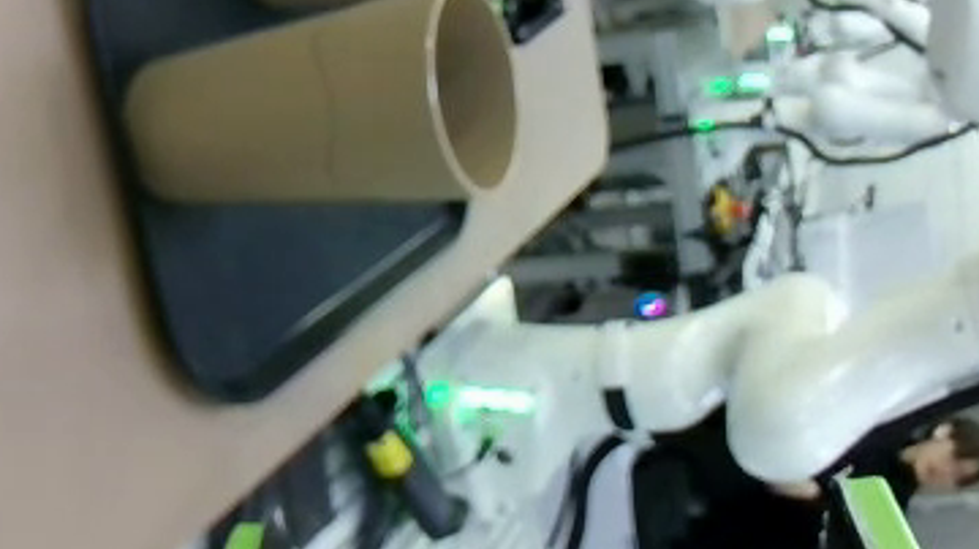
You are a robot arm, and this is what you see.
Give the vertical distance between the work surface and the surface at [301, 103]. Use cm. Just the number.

10.5

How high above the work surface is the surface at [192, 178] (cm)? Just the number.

3.6

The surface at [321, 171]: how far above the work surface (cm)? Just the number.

10.5

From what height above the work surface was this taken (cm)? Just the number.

31.1

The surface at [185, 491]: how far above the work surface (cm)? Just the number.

0.0

